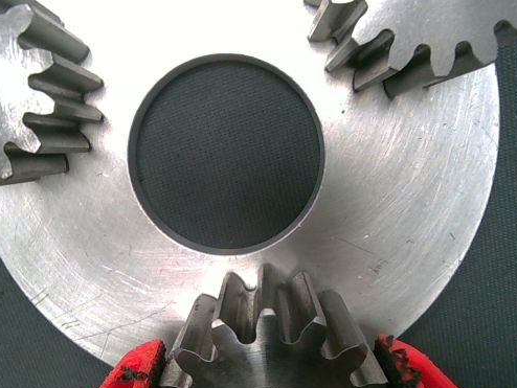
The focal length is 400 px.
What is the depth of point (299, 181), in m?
0.110
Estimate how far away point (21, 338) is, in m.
0.125
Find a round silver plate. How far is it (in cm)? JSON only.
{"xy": [383, 235], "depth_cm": 10.8}
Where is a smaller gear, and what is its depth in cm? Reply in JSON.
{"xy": [272, 377], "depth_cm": 7.8}
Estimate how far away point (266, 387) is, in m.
0.078
